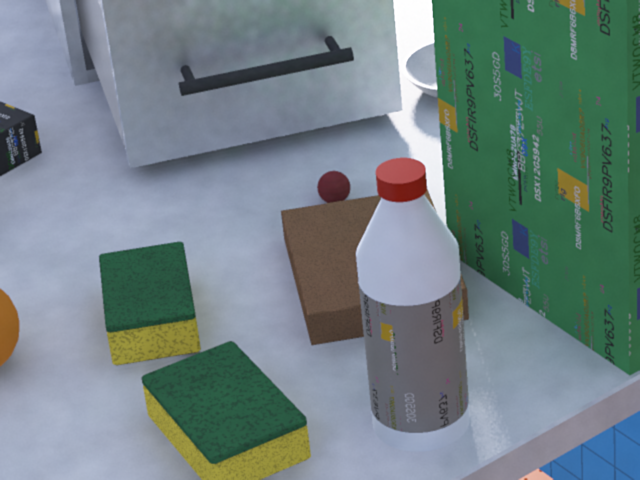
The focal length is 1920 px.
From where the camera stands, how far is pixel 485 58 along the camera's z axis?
1263 millimetres

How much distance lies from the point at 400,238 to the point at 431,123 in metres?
0.438

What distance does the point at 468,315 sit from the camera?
1327 mm

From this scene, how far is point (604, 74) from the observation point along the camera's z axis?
3.801 ft

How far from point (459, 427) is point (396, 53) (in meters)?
0.414

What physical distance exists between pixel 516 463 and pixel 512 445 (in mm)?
14

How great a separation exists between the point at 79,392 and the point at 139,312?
2.67 inches

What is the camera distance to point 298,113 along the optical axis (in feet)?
5.043

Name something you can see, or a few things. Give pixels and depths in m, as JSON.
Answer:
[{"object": "bottle", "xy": [412, 315], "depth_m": 1.157}]

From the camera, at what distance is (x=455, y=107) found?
1318 millimetres

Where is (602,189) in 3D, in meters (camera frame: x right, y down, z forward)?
(0.177, -0.032, 1.205)

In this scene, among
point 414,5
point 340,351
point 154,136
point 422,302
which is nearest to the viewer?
point 422,302

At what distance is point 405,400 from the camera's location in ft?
3.915

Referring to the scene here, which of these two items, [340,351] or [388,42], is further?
[388,42]

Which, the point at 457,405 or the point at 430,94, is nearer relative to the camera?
the point at 457,405

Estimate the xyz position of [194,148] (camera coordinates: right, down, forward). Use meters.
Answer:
(-0.100, -0.073, 1.529)

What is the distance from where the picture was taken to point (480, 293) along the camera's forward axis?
4.446 feet

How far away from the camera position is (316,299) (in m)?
1.320
